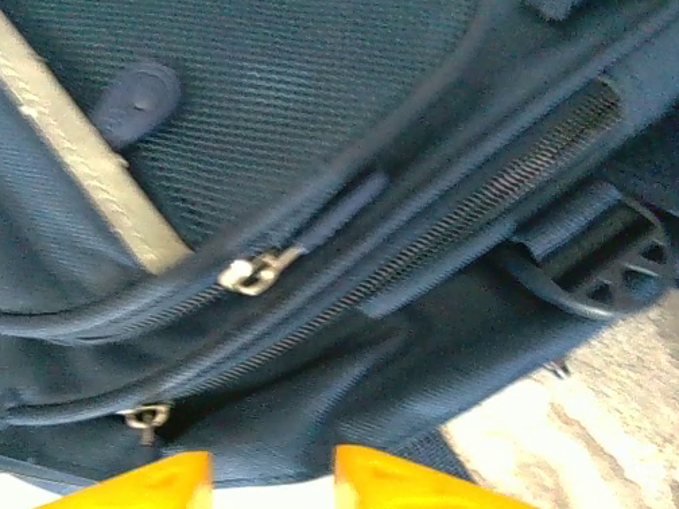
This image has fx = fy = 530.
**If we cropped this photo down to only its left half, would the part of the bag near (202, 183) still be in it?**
yes

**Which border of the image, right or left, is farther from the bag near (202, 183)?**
right

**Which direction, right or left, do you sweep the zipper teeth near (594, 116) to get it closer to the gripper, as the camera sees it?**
left

